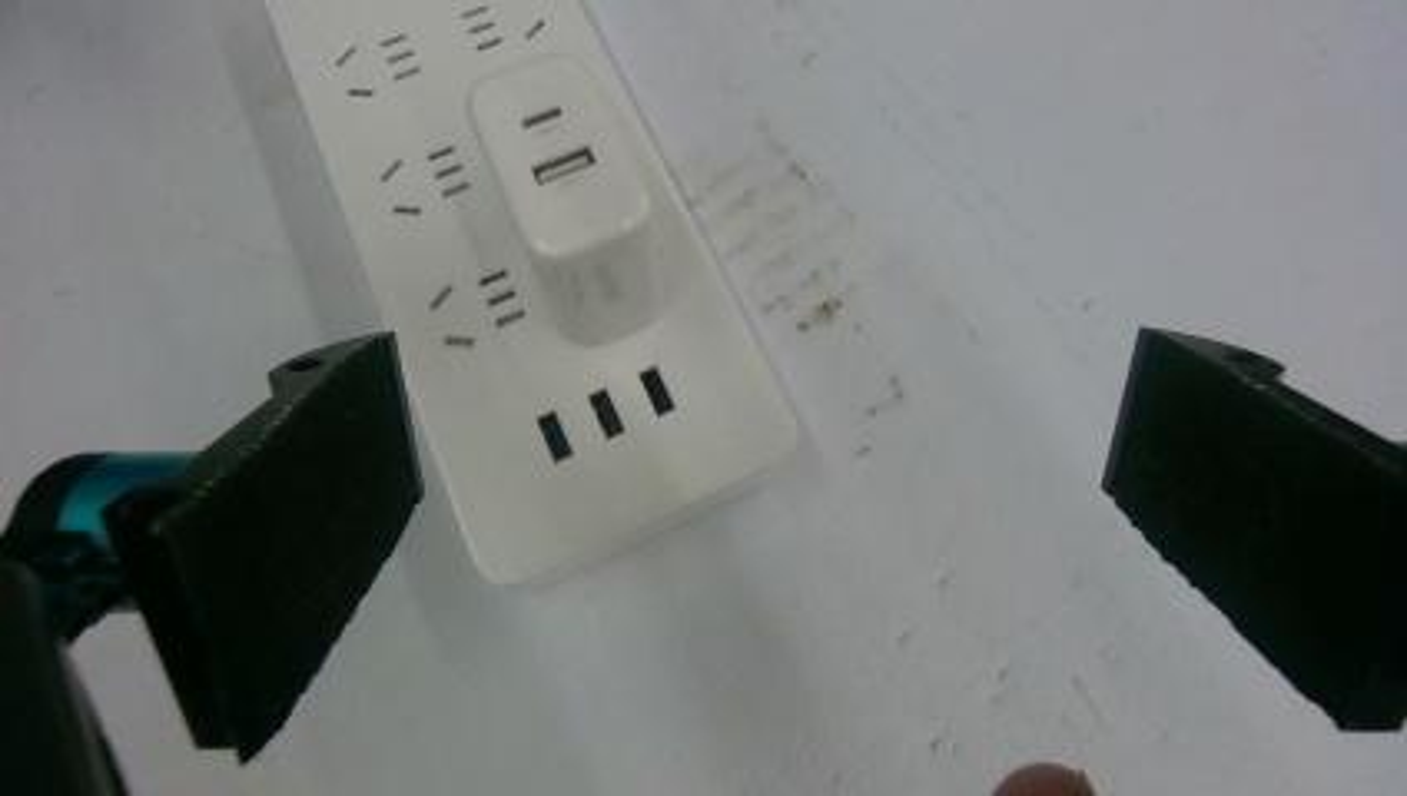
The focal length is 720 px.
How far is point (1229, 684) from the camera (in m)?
0.196
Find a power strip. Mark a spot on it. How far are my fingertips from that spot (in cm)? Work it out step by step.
Where the fingertips would meet: pixel (759, 439), depth ≈ 11.2 cm
Power strip: pixel (602, 406), depth ≈ 18.3 cm
Forward = object depth - fingertip depth = 18.3 - 11.2 = 7.1 cm
Right of the fingertips ≈ -3.4 cm
Down from the fingertips ≈ -0.4 cm
Total distance = √(forward² + right² + down²) = √(7.1² + (-3.4)² + (-0.4)²) = 7.9 cm
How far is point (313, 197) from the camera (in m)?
0.230
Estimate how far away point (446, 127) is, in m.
0.204
